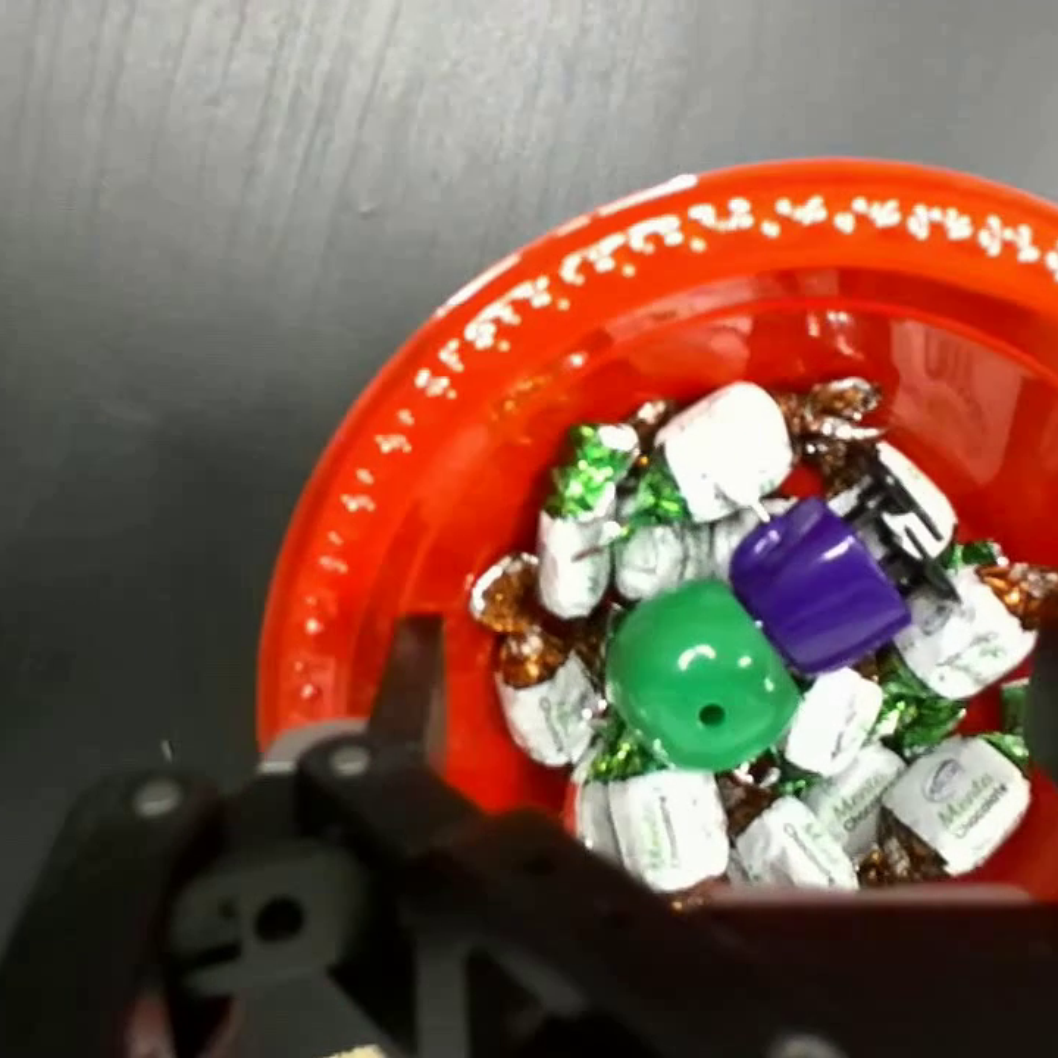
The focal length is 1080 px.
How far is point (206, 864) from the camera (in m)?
0.10
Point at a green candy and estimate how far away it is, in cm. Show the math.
Pixel: (703, 688)
Opposite edges: (639, 605), (752, 755)
Size in pixels = √((752 - 639)² + (755 - 605)²) = 188 px
True size ≈ 3.2 cm
Depth = focal length × true size / size in pixels = 1080 × 3.2 / 188 = 18.4 cm
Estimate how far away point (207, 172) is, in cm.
20.5
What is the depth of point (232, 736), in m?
0.23
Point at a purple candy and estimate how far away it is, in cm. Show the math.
Pixel: (820, 597)
Opposite edges: (765, 523), (864, 656)
Size in pixels = √((864 - 765)² + (656 - 523)²) = 166 px
True size ≈ 2.8 cm
Depth = focal length × true size / size in pixels = 1080 × 2.8 / 166 = 18.2 cm
